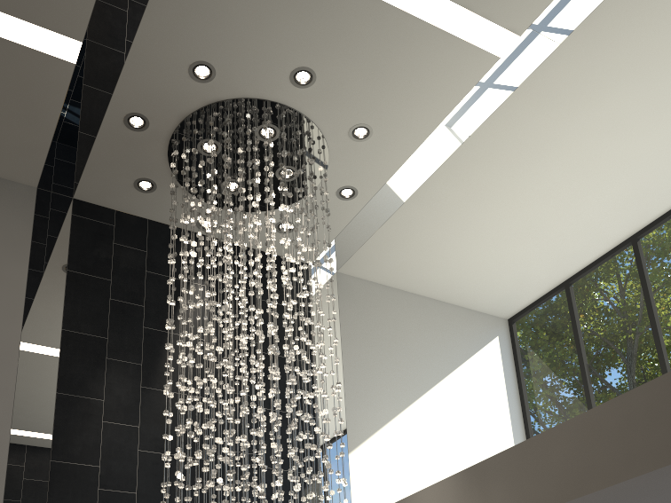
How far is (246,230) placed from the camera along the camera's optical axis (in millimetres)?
6818

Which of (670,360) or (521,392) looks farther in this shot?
(521,392)

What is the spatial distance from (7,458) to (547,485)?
378 centimetres

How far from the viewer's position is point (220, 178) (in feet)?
22.1

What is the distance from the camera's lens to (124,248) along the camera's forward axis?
268 inches

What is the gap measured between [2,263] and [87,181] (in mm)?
1017

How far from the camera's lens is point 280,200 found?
21.5 feet

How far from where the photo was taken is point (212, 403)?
4.84 m

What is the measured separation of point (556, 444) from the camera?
4.72 metres

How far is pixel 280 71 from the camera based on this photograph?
5890mm

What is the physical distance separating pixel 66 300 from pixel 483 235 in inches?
153

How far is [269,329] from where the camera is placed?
556 centimetres

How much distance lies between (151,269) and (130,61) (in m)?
1.82

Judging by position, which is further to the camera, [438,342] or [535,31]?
[438,342]

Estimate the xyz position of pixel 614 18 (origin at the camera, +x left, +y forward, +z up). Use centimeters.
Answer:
(-187, 573, 150)

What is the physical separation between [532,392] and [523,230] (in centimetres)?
188

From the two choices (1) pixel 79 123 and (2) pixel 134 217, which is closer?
(1) pixel 79 123

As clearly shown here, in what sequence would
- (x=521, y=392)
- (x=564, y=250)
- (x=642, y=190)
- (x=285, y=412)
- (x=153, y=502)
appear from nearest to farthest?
(x=153, y=502) < (x=285, y=412) < (x=642, y=190) < (x=564, y=250) < (x=521, y=392)

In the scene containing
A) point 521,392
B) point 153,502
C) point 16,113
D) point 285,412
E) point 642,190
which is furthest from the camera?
point 521,392

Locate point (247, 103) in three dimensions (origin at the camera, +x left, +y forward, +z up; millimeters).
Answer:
(660, 6097, 1059)

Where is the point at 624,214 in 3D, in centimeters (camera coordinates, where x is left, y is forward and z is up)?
(-269, 750, 31)

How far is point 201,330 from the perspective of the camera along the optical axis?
5231mm

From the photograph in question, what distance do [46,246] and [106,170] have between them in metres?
0.79
